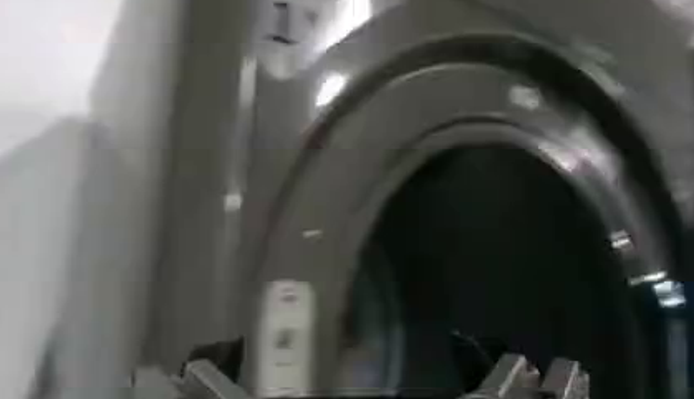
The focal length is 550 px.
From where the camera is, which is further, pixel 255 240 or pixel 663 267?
pixel 663 267

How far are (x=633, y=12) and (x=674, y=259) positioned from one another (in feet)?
0.957

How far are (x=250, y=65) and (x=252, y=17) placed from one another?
38mm

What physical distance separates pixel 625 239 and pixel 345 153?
36.9 centimetres

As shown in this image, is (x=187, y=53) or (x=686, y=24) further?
(x=686, y=24)

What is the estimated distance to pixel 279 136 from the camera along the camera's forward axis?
1.274ft

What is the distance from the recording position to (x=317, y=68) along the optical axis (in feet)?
1.358

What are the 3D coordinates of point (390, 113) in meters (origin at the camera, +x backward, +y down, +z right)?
(-0.445, -0.069, 0.034)

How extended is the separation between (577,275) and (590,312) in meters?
0.044

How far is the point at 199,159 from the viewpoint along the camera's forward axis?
1.224 ft

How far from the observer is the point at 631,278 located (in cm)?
60.9

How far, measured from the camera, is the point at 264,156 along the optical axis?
38.1 centimetres

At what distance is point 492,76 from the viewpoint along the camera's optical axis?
0.521 meters

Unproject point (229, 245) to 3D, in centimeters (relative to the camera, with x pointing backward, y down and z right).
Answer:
(-36.2, 3.1, -7.9)

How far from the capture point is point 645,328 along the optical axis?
609 millimetres

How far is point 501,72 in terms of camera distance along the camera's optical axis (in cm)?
52.8

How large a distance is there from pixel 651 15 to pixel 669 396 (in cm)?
44.9

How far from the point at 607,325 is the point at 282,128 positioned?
0.456 metres

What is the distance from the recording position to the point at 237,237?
0.364 m

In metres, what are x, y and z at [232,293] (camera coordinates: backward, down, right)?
(-0.355, 0.062, -0.075)

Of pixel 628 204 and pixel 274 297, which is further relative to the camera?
pixel 628 204
